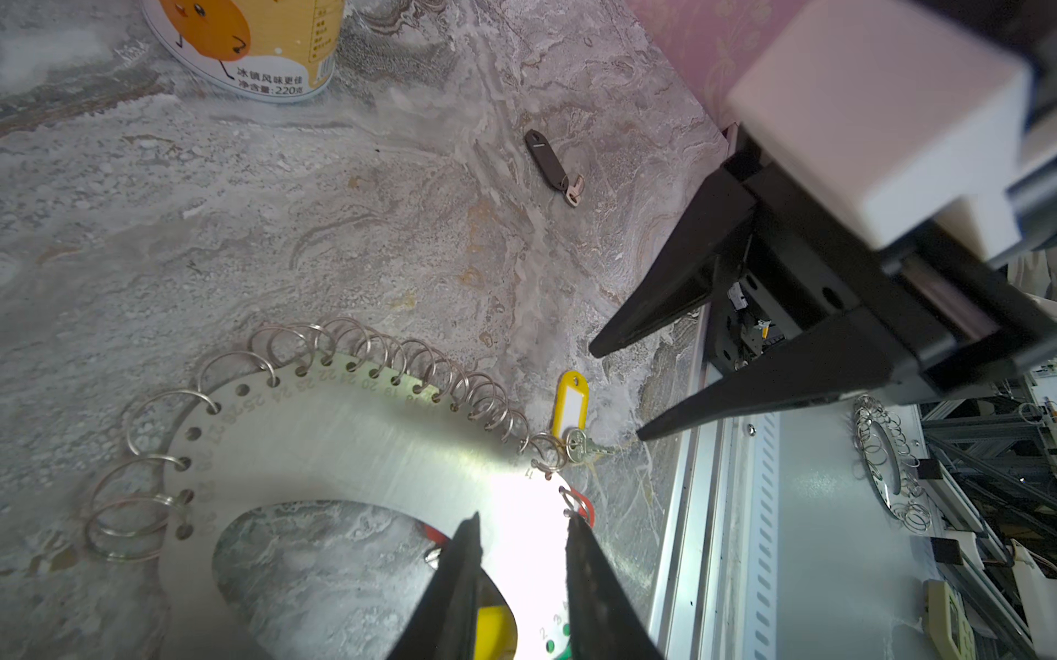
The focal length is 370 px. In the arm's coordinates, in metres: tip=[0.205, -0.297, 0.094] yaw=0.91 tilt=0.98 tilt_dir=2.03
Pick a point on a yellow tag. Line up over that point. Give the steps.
Yellow tag: at (570, 404)
Going straight down, the gripper lands at: (416, 517)
Offset right in the image ≈ 0.090 m
Offset up in the image ≈ 0.054 m
Image right, in the arm's axes = (cos(yaw), sin(yaw)) = (cos(0.91), sin(0.91)) = (0.614, 0.790)
Image up, in the arm's axes = (-sin(yaw), cos(yaw)) = (-0.790, 0.614)
Move = offset right × image right + offset up × image up = 0.090 × (0.614, 0.790) + 0.054 × (-0.790, 0.614) = (0.013, 0.104) m
Target = tip + move = (0.205, -0.297) + (0.013, 0.104) = (0.218, -0.193) m
Length of the move = √(0.013² + 0.104²) = 0.105 m
Lined up before the move (within 0.02 m)? 0.105 ≥ 0.02, so no
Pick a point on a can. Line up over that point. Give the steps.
Can: at (259, 47)
Going straight down, the gripper lands at: (416, 517)
Offset right in the image ≈ -0.093 m
Offset up in the image ≈ 0.168 m
Image right, in the arm's axes = (cos(yaw), sin(yaw)) = (cos(0.91), sin(0.91)) = (0.614, 0.790)
Image up, in the arm's axes = (-sin(yaw), cos(yaw)) = (-0.790, 0.614)
Move = offset right × image right + offset up × image up = -0.093 × (0.614, 0.790) + 0.168 × (-0.790, 0.614) = (-0.190, 0.030) m
Target = tip + move = (0.205, -0.297) + (-0.190, 0.030) = (0.015, -0.267) m
Length of the move = √((-0.190)² + 0.030²) = 0.192 m
Lined up before the move (within 0.02 m)? 0.192 ≥ 0.02, so no
